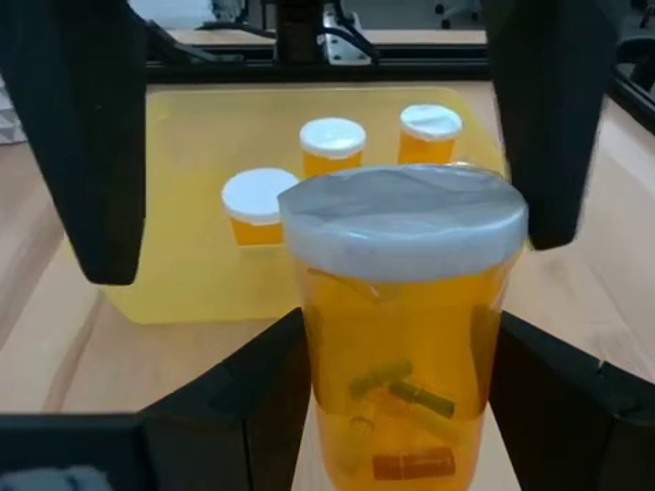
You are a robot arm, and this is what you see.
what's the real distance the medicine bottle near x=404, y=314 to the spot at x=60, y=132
0.063 metres
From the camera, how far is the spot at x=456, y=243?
0.065 metres
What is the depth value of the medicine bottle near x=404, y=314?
0.071 metres
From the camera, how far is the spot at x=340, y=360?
0.081 metres
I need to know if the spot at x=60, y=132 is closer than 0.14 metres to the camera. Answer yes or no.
yes
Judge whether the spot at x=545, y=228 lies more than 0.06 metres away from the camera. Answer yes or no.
yes
